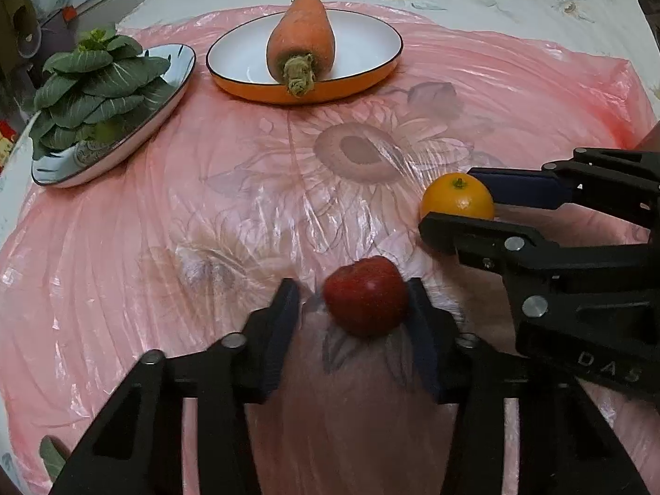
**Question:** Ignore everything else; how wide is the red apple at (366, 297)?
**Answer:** around 3.0 centimetres

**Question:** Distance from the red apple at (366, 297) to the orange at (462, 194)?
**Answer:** around 6.0 centimetres

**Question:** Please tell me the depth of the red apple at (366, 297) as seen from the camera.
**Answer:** around 9.8 centimetres

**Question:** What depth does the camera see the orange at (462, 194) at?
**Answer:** around 11.7 centimetres

